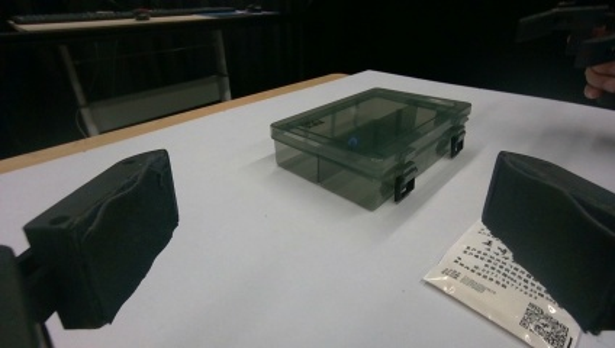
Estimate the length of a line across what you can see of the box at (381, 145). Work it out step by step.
Actual size ~ 20.1 cm
Opposite edges: (297, 174), (468, 117)
Apparent size = sqrt((468 - 297)**2 + (174 - 117)**2) = 180 px
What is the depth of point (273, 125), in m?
0.325
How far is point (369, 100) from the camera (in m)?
0.431
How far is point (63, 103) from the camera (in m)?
1.455
